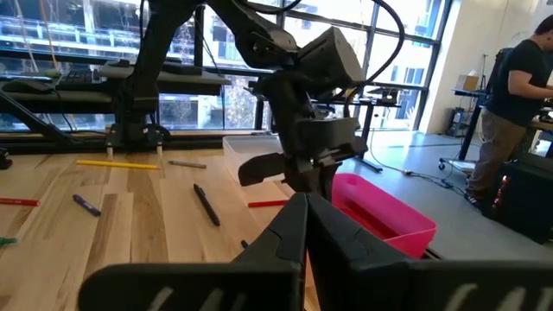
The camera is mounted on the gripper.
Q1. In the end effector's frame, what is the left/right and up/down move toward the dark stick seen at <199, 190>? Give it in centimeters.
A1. Left by 16.2 centimeters, down by 18.1 centimeters.

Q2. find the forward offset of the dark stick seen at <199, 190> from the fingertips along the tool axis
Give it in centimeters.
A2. 35.7 centimeters.

